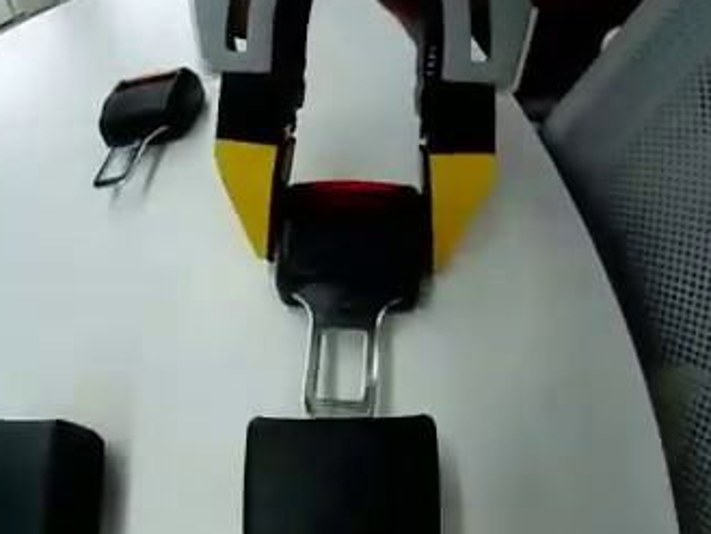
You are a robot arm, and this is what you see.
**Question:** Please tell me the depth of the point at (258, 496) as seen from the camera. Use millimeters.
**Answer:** 95 millimeters

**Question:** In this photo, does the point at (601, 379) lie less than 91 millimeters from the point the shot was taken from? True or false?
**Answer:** false

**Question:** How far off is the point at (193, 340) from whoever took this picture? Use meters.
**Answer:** 0.153 meters

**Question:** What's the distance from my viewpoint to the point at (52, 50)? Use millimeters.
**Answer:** 355 millimeters

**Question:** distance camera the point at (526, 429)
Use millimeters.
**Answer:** 132 millimeters

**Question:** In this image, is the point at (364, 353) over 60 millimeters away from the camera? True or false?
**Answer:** true

